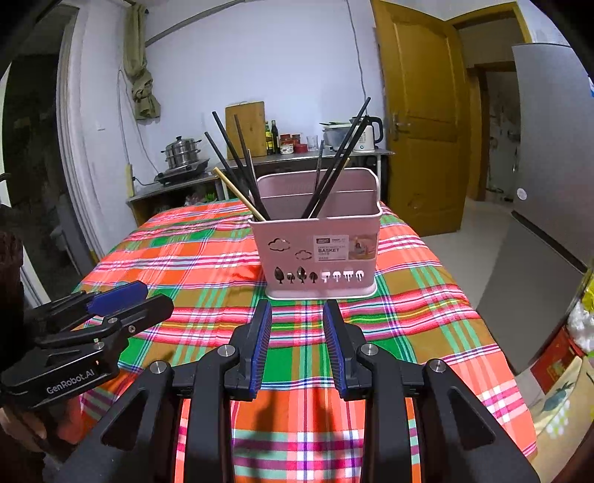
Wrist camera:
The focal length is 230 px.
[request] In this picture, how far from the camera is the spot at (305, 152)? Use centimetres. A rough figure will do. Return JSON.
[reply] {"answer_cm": 152}
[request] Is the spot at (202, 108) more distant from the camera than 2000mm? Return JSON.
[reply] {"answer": false}
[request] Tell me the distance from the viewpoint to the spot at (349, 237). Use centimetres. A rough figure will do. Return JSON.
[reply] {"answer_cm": 23}
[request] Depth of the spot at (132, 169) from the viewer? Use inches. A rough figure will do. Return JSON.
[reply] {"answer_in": 50}
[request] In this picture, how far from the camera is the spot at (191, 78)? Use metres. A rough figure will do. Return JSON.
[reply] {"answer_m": 1.28}
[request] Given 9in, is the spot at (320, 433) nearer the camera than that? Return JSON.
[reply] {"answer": true}
